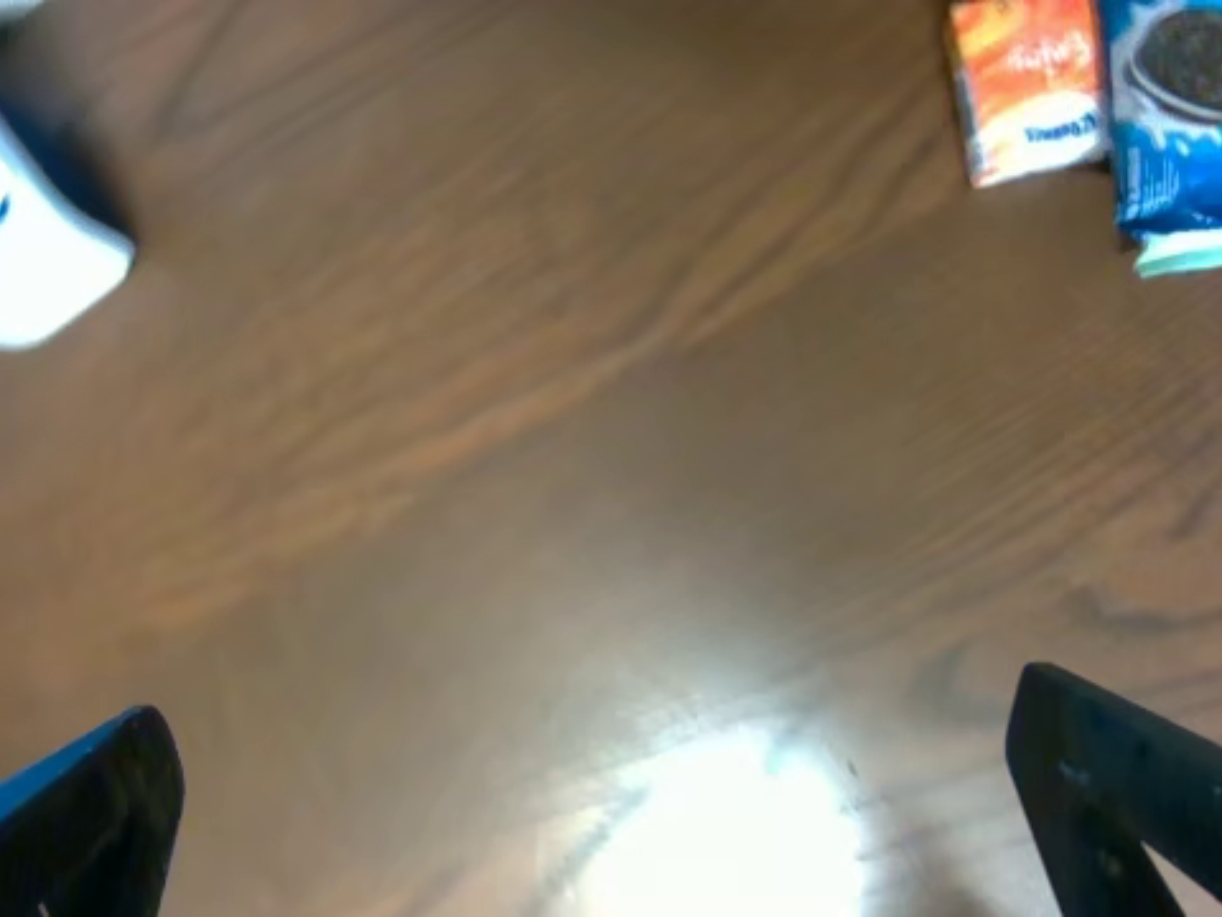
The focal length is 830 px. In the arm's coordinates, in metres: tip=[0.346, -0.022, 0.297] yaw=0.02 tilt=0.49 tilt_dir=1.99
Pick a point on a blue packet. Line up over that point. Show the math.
Blue packet: pixel (1190, 47)
Going straight down, the gripper lands at: (700, 543)
Error right in the image: about 0.183 m
Error up in the image: about 0.194 m
Image right, in the arm's axes = (cos(yaw), sin(yaw)) = (cos(0.02), sin(0.02)) = (1.000, 0.020)
Image up, in the arm's axes = (-sin(yaw), cos(yaw)) = (-0.020, 1.000)
Move = error right * image right + error up * image up = 0.183 * (1.000, 0.020) + 0.194 * (-0.020, 1.000) = (0.179, 0.198) m
Goal = tip + move = (0.346, -0.022) + (0.179, 0.198) = (0.525, 0.176) m
Distance to move = sqrt(0.179^2 + 0.198^2) = 0.267 m
Already lined up (within 0.02 m)? 0.267 >= 0.02, so no
